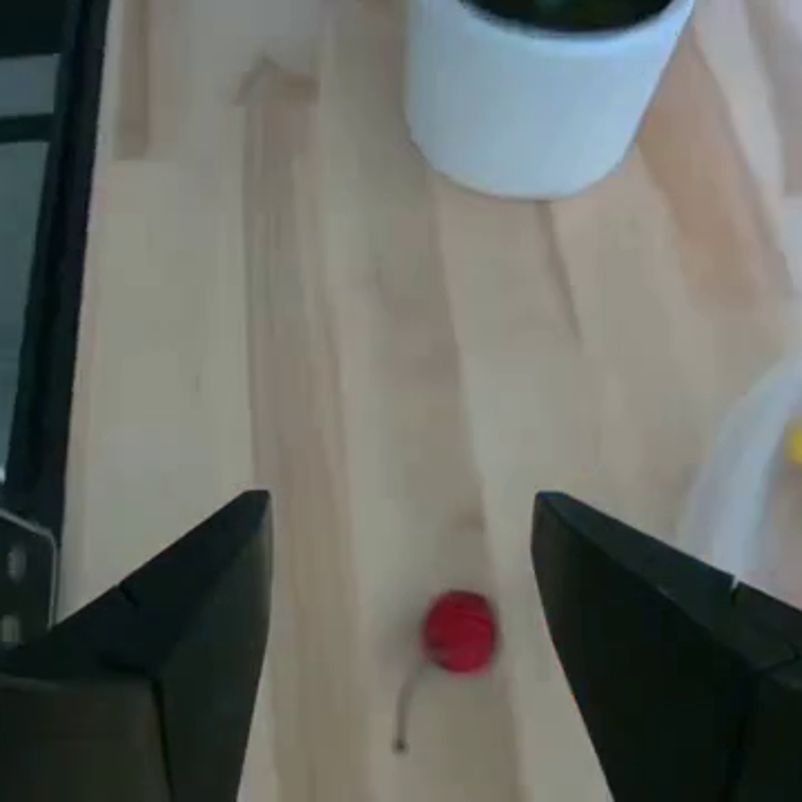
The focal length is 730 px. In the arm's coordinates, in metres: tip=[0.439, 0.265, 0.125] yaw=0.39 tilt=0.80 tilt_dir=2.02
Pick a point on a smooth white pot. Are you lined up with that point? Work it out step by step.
Smooth white pot: pixel (540, 92)
Where the gripper would land if it went straight down: (413, 636)
Gap right in the picture ~ 0.048 m
Gap up in the picture ~ 0.169 m
Picture right, in the arm's axes = (cos(yaw), sin(yaw)) = (cos(0.39), sin(0.39)) = (0.925, 0.380)
Picture up, in the arm's axes = (-sin(yaw), cos(yaw)) = (-0.380, 0.925)
Move = gap right * picture right + gap up * picture up = 0.048 * (0.925, 0.380) + 0.169 * (-0.380, 0.925) = (-0.020, 0.175) m
Target = tip + move = (0.439, 0.265) + (-0.020, 0.175) = (0.419, 0.440) m
Length of the move = sqrt((-0.020)**2 + 0.175**2) = 0.176 m
Lined up (within 0.02 m)? 0.176 >= 0.02, so no
